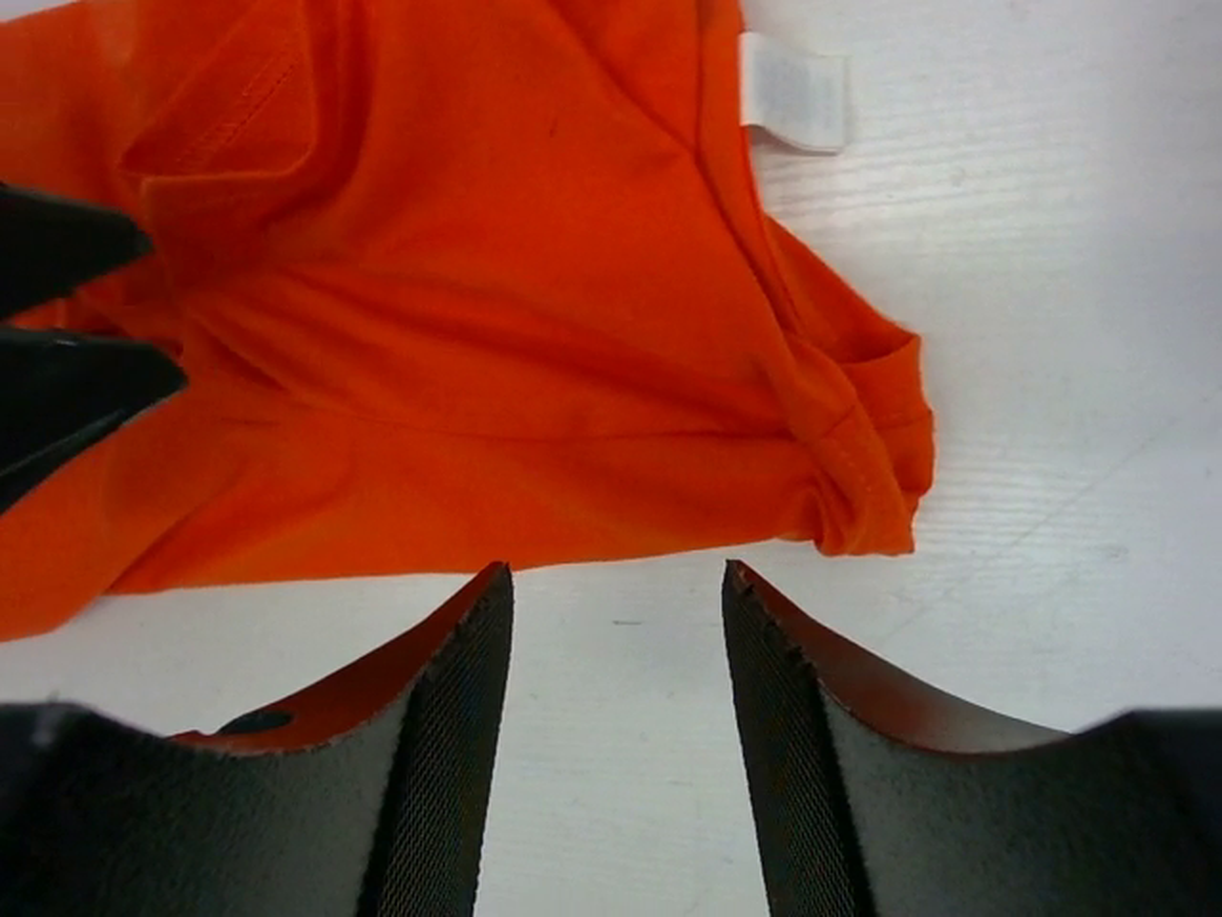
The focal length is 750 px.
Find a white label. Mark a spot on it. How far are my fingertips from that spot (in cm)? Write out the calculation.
Where the fingertips would meet: at (619, 561), depth ≈ 14.9 cm
White label: at (793, 92), depth ≈ 20.8 cm
Forward = object depth - fingertip depth = 20.8 - 14.9 = 5.9 cm
Right of the fingertips ≈ 4.8 cm
Down from the fingertips ≈ -12.3 cm
Straight-line distance = √(forward² + right² + down²) = √(5.9² + 4.8² + (-12.3)²) = 14.5 cm
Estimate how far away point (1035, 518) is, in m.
0.226
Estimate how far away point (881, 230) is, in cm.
21.4
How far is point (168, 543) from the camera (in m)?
0.276
